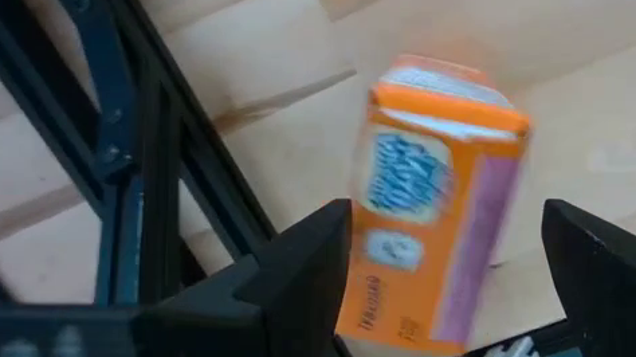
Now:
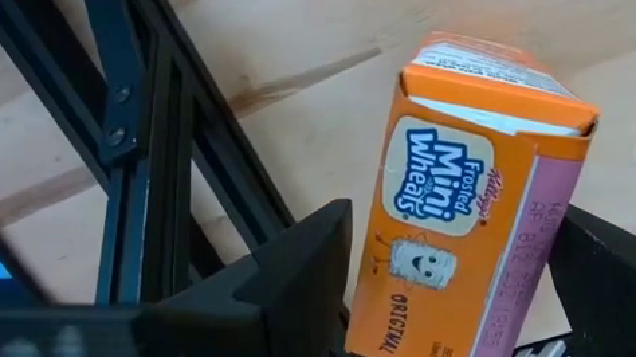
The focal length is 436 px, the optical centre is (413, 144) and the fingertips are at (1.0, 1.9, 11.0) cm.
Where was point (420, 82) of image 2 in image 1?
[388, 96]
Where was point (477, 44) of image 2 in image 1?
[437, 65]
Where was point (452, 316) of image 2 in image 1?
[418, 294]
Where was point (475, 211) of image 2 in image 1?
[436, 203]
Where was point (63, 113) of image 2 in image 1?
[53, 134]
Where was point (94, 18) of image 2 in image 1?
[88, 45]
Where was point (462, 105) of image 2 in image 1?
[422, 114]
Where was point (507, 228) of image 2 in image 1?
[460, 216]
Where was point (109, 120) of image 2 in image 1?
[102, 139]
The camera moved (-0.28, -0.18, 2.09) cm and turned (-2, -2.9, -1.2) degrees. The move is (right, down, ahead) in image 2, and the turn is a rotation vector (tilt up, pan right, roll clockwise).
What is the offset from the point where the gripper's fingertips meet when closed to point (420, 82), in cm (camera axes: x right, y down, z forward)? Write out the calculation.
In image 1: (388, 96)
Lens distortion: small
Without the rotation = (388, 96) rotated by (2, 2.9, 1.2) degrees = (411, 80)
Disparity in x = 411 - 420 = -9 px, too small to triangulate
Depth: about 9.3 cm
Right of the camera = (x - centre x) * depth / focal length = (420 - 413) * 9.3 / 436 = 0.1 cm
Down from the camera = (y - centre y) * depth / focal length = (82 - 144) * 9.3 / 436 = -1.3 cm
Offset = (right, down, depth) - fingertips = (0.1, -1.3, 9.3) - (1.0, 1.9, 11.0) = (-0.9, -3.2, -1.7) cm
Is that point where the fingertips would close? no
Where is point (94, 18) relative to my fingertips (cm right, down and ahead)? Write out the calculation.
In image 1: (88, 45)
Lens distortion: small
Without the rotation = (88, 45) rotated by (2, 2.9, 1.2) degrees = (121, 26)
Disparity in x = 121 - 94 = 27 px
Pixels from centre = 121 - 413 = -292 px
Depth = (focal length * move right - pixels from centre * move ahead) / disparity = (436 * (-0.28) - (-292) * 2.09) / 27 = (-122.08 - (-610.28)) / 27 = 488.2 / 27 = 18.1 cm
Right of the camera: about -13.4 cm
Down from the camera: about -5.3 cm
Offset = (right, down, depth) - fingertips = (-13.4, -5.3, 18.1) - (1.0, 1.9, 11.0) = (-14.4, -7.2, 7.1) cm
Is that point where the fingertips would close? no
